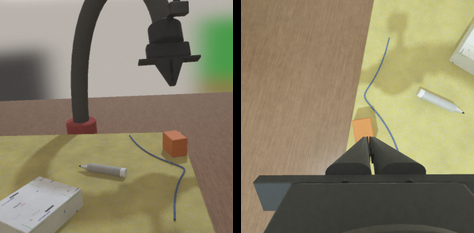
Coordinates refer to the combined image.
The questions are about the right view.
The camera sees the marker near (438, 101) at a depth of 0.27 meters.
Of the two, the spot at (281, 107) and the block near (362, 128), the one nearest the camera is the block near (362, 128).
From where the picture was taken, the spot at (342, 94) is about 1.23 meters away.
